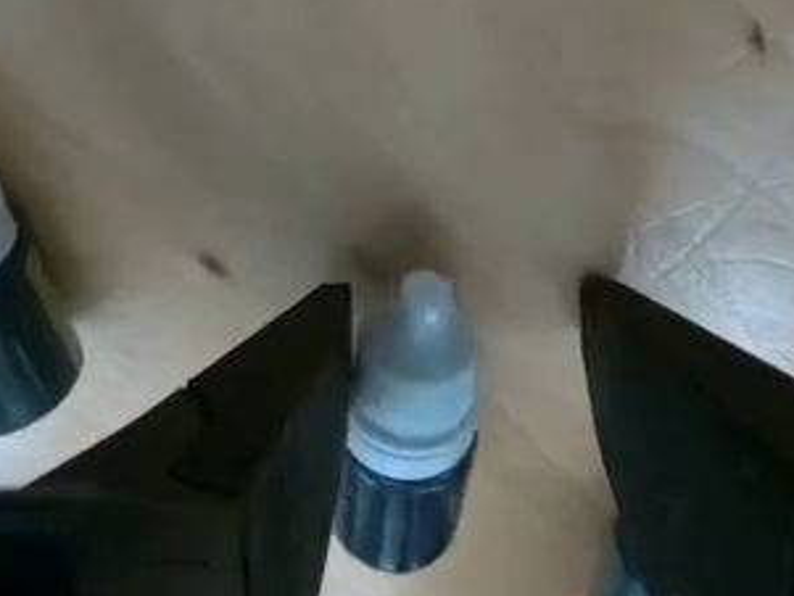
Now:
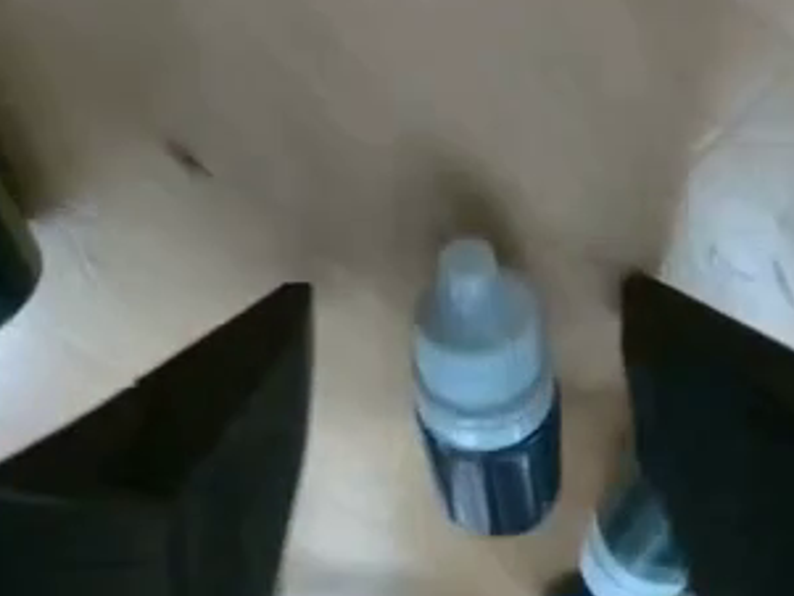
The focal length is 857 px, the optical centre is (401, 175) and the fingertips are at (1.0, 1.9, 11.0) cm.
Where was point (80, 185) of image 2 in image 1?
[117, 287]
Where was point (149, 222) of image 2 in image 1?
[176, 320]
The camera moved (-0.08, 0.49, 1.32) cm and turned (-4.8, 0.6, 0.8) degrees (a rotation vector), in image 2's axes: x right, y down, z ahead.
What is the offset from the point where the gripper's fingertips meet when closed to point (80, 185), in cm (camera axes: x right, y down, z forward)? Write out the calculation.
Same point in image 1: (117, 287)
Lens distortion: small
With the camera's turn undone = (117, 287) rotated by (4.8, -0.6, -0.8) degrees = (110, 219)
Shift in y = 219 - 185 = 34 px
Pixels from centre = 219 - 175 = 44 px
Depth = (focal length * move down - pixels from centre * move ahead) / shift = (857 * 0.49 - 44 * 1.32) / 34 = (419.93 - 58.08) / 34 = 361.85 / 34 = 10.6 cm
Right of the camera = (x - centre x) * depth / focal length = (80 - 401) * 10.6 / 857 = -4.0 cm
Down from the camera = (y - centre y) * depth / focal length = (185 - 175) * 10.6 / 857 = 0.1 cm
From the fingertips = (right, down, depth) - fingertips = (-4.0, 0.1, 10.6) - (1.0, 1.9, 11.0) = (-5.0, -1.8, -0.4) cm
Would the fingertips close on that exact spot? no
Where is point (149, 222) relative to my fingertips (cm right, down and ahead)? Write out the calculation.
Same point in image 1: (176, 320)
Lens distortion: small
With the camera's turn undone = (176, 320) rotated by (4.8, -0.6, -0.8) degrees = (170, 250)
Shift in y = 250 - 222 = 28 px
Pixels from centre = 250 - 175 = 75 px
Depth = (focal length * move down - pixels from centre * move ahead) / shift = (857 * 0.49 - 75 * 1.32) / 28 = (419.93 - 99) / 28 = 320.93 / 28 = 11.5 cm
Right of the camera = (x - centre x) * depth / focal length = (149 - 401) * 11.5 / 857 = -3.4 cm
Down from the camera = (y - centre y) * depth / focal length = (222 - 175) * 11.5 / 857 = 0.6 cm
From the fingertips = (right, down, depth) - fingertips = (-3.4, 0.6, 11.5) - (1.0, 1.9, 11.0) = (-4.4, -1.3, 0.5) cm
Would the fingertips close on that exact spot? maybe
